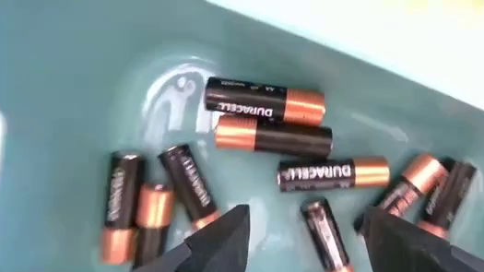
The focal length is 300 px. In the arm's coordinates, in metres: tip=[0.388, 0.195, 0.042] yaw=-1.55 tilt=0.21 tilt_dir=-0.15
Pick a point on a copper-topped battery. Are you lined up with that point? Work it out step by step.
Copper-topped battery: at (359, 171)
Where the gripper would land: (304, 207)
Offset right in the picture ≈ 0.022 m
Offset up in the picture ≈ 0.017 m
Picture right, in the arm's axes = (cos(yaw), sin(yaw)) = (cos(-1.55), sin(-1.55)) = (0.021, -1.000)
Picture up, in the arm's axes = (-sin(yaw), cos(yaw)) = (1.000, 0.021)
Move = offset right · picture right + offset up · picture up = 0.022 · (0.021, -1.000) + 0.017 · (1.000, 0.021) = (0.017, -0.022) m
Target = tip + move = (0.388, 0.195) + (0.017, -0.022) = (0.405, 0.173) m
Distance to move = √(0.017² + (-0.022)²) = 0.028 m
Lined up (within 0.02 m)? 0.028 ≥ 0.02, so no
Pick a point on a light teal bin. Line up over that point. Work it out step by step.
Light teal bin: at (100, 65)
Where the gripper would land: (304, 207)
Offset right in the picture ≈ -0.072 m
Offset up in the picture ≈ 0.056 m
Picture right, in the arm's axes = (cos(yaw), sin(yaw)) = (cos(-1.55), sin(-1.55)) = (0.021, -1.000)
Picture up, in the arm's axes = (-sin(yaw), cos(yaw)) = (1.000, 0.021)
Move = offset right · picture right + offset up · picture up = -0.072 · (0.021, -1.000) + 0.056 · (1.000, 0.021) = (0.054, 0.073) m
Target = tip + move = (0.388, 0.195) + (0.054, 0.073) = (0.442, 0.268) m
Distance to move = √(0.054² + 0.073²) = 0.091 m
Lined up to begin with (within 0.02 m)? 0.091 ≥ 0.02, so no
